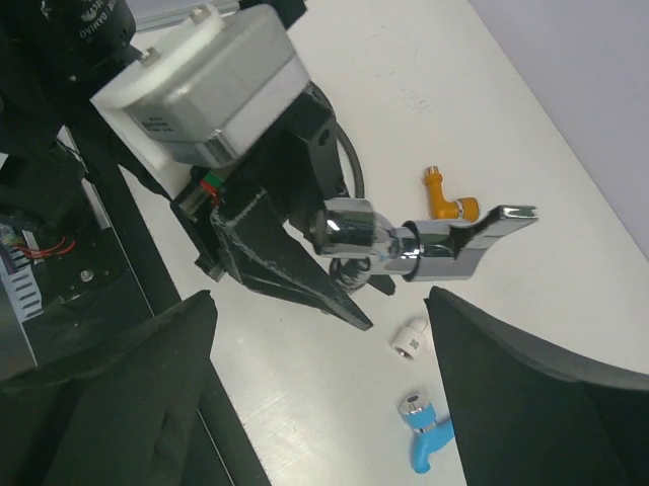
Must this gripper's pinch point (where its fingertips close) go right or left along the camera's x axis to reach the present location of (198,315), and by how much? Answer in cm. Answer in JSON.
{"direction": "left", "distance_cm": 4.0}

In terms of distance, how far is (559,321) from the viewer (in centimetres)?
60.0

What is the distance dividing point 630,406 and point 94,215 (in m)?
0.55

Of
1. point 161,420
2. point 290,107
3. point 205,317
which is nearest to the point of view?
point 161,420

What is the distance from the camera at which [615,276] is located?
25.47 inches

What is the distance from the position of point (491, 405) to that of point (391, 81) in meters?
0.65

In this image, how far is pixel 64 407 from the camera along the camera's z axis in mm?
64

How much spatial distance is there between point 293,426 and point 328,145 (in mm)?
404

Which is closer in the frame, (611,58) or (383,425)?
(383,425)

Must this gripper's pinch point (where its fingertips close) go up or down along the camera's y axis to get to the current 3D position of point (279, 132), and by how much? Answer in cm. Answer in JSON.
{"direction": "up", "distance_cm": 6.4}

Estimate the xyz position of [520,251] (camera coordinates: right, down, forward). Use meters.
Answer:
(0.307, 0.006, 0.620)

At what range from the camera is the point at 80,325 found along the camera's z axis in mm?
453

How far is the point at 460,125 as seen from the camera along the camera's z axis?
664 mm

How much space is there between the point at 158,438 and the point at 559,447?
89 millimetres

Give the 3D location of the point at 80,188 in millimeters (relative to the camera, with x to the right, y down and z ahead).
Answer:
(-297, -72, 476)

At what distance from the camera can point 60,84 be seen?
0.16 metres

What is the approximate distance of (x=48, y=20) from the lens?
137 mm

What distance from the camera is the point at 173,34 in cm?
10.2

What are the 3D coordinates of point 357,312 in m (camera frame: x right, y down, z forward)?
(0.017, 0.035, 0.217)

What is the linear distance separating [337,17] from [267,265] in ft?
2.10

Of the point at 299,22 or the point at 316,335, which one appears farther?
the point at 299,22

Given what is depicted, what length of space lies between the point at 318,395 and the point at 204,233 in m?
0.38

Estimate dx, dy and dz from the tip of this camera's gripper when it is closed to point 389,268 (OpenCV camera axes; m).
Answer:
(0.029, -0.008, 0.023)

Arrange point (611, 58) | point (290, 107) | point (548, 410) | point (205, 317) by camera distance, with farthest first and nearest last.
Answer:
1. point (611, 58)
2. point (290, 107)
3. point (205, 317)
4. point (548, 410)

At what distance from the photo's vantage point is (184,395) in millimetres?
115

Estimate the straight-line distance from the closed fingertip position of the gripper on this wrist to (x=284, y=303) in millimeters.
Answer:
375
